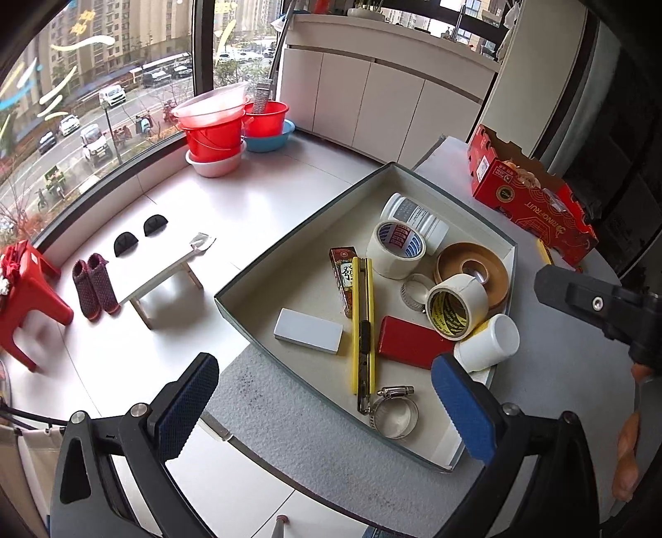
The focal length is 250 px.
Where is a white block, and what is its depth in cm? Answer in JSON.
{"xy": [308, 330], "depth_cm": 18.8}
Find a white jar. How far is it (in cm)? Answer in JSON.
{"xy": [490, 342], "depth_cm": 14.9}
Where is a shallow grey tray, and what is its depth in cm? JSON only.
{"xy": [289, 244], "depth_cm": 21.5}
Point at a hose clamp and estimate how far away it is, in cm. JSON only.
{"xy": [393, 412], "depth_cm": 17.0}
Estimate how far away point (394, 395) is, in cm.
16.6
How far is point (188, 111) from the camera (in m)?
0.792
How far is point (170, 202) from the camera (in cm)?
100.9
